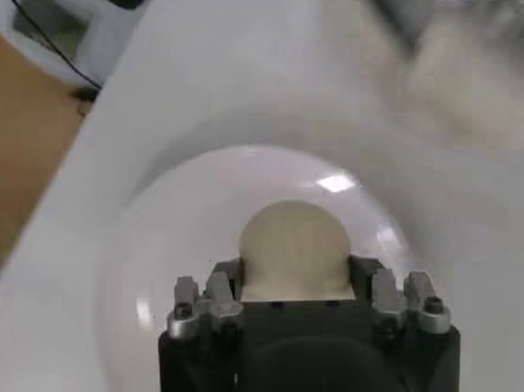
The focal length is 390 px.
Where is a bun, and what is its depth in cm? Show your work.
Position in the image: (295, 249)
Opposite edges: (239, 253), (349, 248)
Apparent span = √((349 - 239)² + (253 - 248)²) = 110 px
Actual span ≈ 6.6 cm
Depth = focal length × actual span / apparent span = 390 × 6.6 / 110 = 23.4 cm
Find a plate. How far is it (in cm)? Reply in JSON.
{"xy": [169, 266], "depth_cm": 37.9}
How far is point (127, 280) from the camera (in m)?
0.372
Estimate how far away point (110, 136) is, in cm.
38.4
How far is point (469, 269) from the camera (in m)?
0.405
